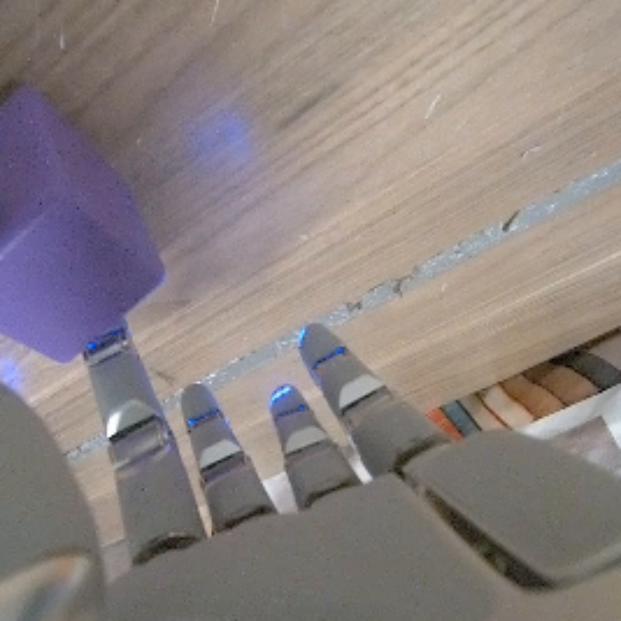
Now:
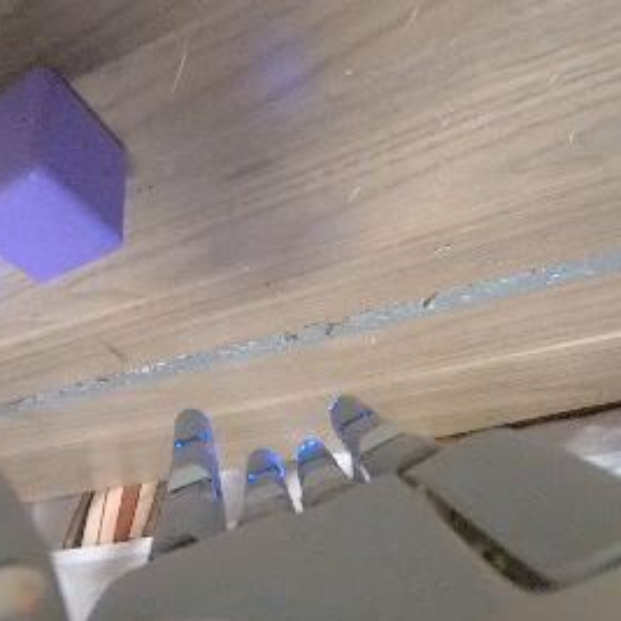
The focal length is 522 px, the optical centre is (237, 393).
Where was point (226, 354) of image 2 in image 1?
[282, 346]
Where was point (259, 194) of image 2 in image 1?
[319, 136]
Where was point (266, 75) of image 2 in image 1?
out of view
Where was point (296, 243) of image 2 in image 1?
[361, 189]
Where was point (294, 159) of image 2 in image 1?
[361, 76]
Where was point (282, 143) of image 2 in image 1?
[347, 57]
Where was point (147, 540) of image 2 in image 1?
hidden
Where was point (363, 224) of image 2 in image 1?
[440, 144]
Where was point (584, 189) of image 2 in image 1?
out of view
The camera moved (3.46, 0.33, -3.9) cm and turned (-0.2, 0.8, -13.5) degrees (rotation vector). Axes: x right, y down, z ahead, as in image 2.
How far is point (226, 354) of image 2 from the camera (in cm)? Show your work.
In image 1: (282, 346)
Lens distortion: small
Corrected for the turn = (282, 346) rotated by (0.2, -0.8, 13.5) degrees = (285, 355)
Shift in x = 285 - 226 = 59 px
Pixels from centre = 285 - 237 = 48 px
Depth = (focal length * move right - pixels from centre * move ahead) / shift = (522 * 3.46 - 48 * (-3.9)) / 59 = (1806.12 - (-187.2)) / 59 = 1993.32 / 59 = 33.8 cm
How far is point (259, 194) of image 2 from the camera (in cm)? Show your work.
In image 1: (319, 136)
Lens distortion: small, but non-square pixels can throw off triangulation
Depth by eye ~ 21.7 cm
